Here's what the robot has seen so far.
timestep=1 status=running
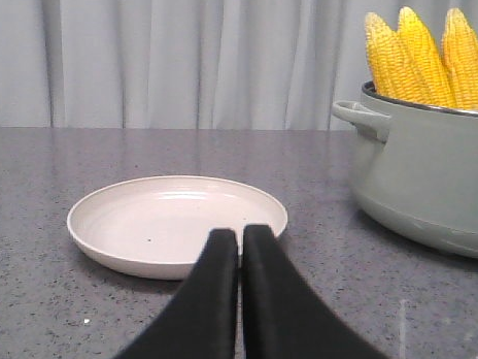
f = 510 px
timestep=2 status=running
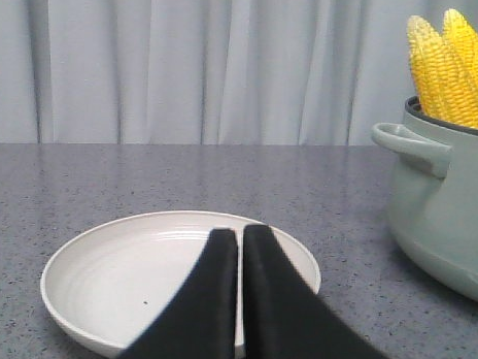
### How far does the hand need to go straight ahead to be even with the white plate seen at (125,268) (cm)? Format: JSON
{"estimate_cm": 23.5}

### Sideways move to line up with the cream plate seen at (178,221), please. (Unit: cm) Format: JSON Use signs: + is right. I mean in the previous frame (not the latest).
{"right_cm": -5.5}

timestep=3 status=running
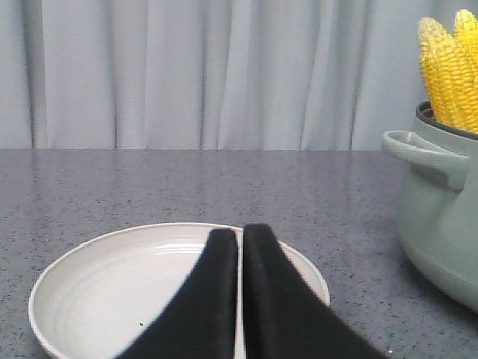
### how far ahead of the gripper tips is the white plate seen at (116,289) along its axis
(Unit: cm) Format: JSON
{"estimate_cm": 20.6}

